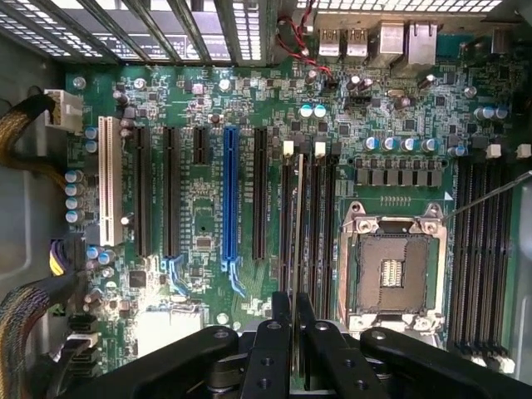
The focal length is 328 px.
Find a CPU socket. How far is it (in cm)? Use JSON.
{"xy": [393, 269], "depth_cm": 23.3}
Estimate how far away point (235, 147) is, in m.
0.217
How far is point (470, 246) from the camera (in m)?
0.232
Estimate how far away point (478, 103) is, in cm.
22.6
